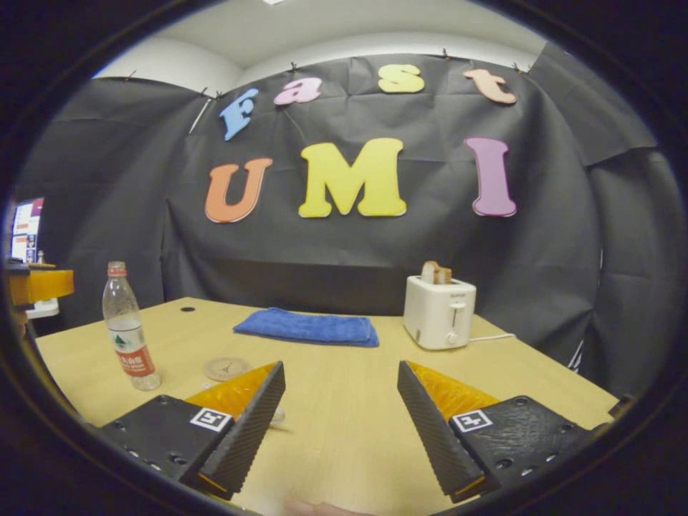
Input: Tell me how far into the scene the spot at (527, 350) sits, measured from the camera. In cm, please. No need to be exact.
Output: 37 cm
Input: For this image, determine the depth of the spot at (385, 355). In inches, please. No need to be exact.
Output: 18 in
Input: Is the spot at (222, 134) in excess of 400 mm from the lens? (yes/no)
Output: yes
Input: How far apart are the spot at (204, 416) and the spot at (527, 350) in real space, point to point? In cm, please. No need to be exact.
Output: 61 cm
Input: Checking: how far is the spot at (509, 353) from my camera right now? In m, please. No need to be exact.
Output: 0.38 m
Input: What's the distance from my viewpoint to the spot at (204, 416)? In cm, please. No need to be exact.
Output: 6 cm
